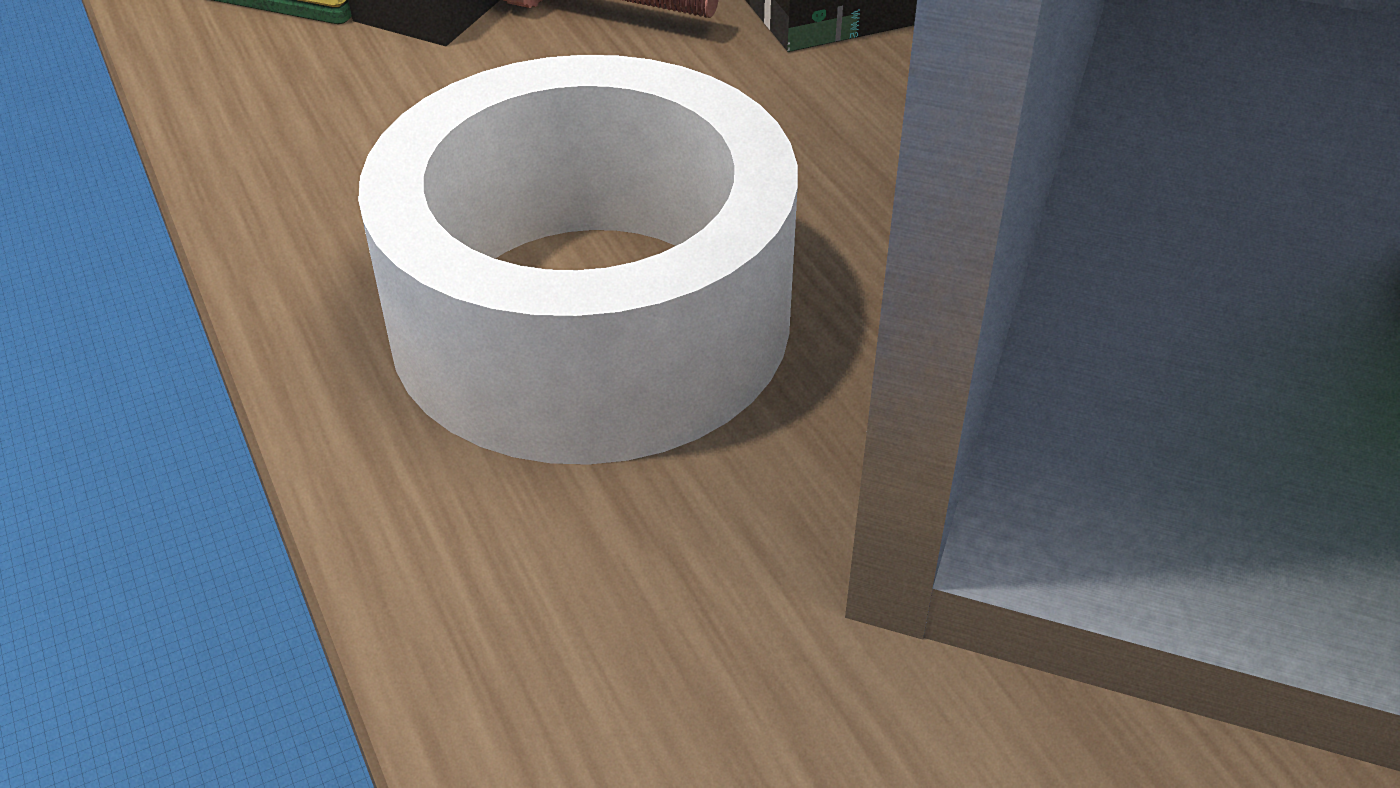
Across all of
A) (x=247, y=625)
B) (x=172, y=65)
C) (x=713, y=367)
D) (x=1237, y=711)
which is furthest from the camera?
(x=247, y=625)

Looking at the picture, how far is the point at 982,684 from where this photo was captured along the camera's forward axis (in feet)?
0.963

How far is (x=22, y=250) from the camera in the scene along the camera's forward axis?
1375mm

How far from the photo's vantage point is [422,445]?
1.125 feet

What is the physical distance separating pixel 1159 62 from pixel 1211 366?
138mm

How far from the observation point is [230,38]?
18.85 inches

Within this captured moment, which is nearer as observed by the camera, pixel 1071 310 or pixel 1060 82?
pixel 1060 82

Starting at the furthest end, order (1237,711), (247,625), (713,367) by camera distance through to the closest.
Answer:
1. (247,625)
2. (713,367)
3. (1237,711)

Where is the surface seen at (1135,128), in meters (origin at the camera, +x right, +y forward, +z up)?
(0.127, 0.408, 0.078)

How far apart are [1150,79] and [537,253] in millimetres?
194

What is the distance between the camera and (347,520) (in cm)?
32.6

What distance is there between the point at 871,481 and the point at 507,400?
0.096m

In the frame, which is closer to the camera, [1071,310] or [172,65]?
[1071,310]

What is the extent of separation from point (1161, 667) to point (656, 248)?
0.183 meters

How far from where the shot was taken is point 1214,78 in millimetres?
427

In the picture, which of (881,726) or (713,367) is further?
(713,367)

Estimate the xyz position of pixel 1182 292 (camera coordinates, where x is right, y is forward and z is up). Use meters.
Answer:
(0.123, 0.356, 0.026)

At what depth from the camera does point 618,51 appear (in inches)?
18.58

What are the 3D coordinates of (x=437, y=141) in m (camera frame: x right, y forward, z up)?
(-0.066, 0.351, 0.063)

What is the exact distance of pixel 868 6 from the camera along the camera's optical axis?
470 mm

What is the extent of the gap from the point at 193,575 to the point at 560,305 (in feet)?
2.880

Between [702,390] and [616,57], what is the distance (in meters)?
0.104

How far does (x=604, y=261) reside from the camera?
0.393m
